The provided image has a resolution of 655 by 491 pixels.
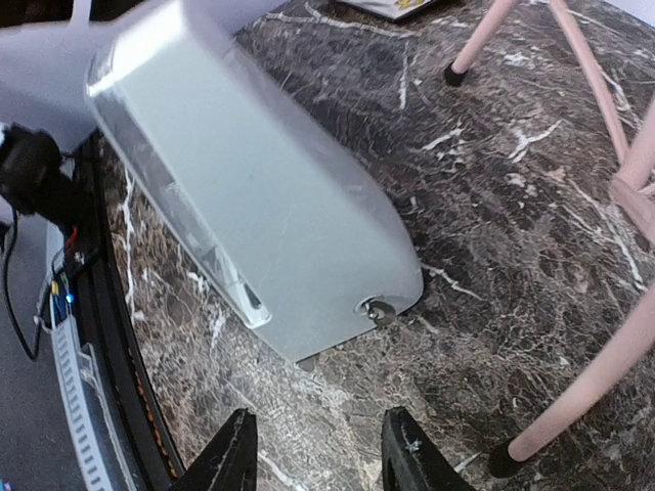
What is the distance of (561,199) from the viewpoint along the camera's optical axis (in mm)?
213

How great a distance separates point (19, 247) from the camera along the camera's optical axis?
0.450 meters

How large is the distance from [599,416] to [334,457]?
6.60 inches

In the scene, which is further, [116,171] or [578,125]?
[116,171]

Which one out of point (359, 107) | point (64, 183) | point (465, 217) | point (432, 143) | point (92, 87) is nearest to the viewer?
point (92, 87)

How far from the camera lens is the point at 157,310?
287 mm

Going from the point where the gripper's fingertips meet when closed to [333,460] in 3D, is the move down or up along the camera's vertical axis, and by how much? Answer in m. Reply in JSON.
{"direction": "down", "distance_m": 0.081}

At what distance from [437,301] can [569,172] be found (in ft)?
0.489

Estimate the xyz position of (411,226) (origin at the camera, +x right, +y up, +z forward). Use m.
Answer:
(0.067, 0.014, 0.245)

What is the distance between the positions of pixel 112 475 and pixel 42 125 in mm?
560

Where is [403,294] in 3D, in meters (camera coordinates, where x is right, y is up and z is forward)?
(0.050, -0.028, 0.198)

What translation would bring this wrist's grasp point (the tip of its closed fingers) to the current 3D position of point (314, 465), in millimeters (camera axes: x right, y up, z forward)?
(-3, -86, 98)

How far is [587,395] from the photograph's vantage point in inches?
3.85

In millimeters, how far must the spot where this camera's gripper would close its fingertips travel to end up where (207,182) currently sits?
81

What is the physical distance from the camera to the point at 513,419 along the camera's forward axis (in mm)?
167

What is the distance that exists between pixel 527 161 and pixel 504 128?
39 mm

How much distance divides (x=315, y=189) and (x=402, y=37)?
335 mm

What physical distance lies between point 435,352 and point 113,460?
0.917 feet

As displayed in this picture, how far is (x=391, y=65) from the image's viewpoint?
331 millimetres

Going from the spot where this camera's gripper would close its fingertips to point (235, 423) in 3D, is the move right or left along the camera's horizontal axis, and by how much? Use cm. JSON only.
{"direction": "left", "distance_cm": 2.2}

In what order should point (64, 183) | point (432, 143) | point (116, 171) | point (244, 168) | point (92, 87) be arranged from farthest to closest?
point (116, 171) → point (64, 183) → point (432, 143) → point (244, 168) → point (92, 87)

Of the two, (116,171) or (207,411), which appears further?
(116,171)

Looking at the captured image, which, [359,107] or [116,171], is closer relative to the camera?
[359,107]

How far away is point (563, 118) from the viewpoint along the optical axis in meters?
0.240

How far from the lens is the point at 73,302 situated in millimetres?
333

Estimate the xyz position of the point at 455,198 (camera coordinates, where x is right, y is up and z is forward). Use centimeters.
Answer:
(10.1, 3.5, 24.2)

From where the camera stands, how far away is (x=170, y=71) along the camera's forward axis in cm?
7.7
